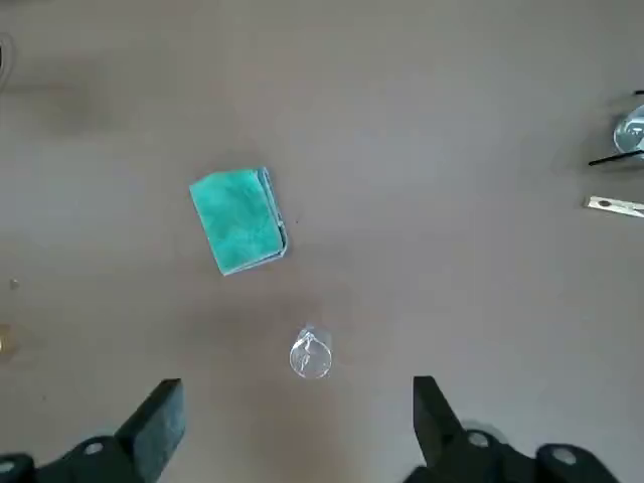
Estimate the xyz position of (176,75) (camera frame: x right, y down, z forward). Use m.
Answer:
(-0.220, -0.251, 0.581)

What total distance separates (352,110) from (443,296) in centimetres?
31.5

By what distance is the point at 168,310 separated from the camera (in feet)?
2.048

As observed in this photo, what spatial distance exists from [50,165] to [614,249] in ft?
2.882

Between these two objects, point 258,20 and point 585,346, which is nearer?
point 258,20

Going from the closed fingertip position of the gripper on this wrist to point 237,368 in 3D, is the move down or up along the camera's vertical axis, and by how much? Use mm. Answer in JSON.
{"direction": "down", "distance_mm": 149}

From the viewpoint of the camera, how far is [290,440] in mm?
640

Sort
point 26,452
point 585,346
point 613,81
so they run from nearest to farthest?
point 613,81, point 585,346, point 26,452

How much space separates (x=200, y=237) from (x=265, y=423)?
0.321m

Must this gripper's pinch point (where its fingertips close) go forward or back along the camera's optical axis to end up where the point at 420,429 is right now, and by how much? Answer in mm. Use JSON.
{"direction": "back", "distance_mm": 28}

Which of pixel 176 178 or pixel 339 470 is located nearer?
pixel 176 178

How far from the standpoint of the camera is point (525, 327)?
0.606 metres

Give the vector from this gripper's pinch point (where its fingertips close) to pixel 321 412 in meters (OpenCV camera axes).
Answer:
(0.006, 0.221, 0.478)

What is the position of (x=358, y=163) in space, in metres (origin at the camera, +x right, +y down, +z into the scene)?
(0.053, -0.120, 0.585)

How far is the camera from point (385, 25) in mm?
561

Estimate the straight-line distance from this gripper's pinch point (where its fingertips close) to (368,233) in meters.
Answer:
0.454

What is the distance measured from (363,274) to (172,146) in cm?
35.3

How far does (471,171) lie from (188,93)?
44.0cm

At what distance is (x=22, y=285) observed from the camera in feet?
2.065

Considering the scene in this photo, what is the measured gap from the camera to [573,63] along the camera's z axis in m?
0.558

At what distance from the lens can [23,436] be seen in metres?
0.659

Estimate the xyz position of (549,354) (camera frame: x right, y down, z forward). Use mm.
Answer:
(357, 176, 609)

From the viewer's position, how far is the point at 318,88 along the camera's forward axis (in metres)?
0.575

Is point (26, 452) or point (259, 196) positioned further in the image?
point (26, 452)

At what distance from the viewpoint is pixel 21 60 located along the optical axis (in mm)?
588

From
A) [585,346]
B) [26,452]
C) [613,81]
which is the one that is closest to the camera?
[613,81]

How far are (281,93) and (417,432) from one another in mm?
540
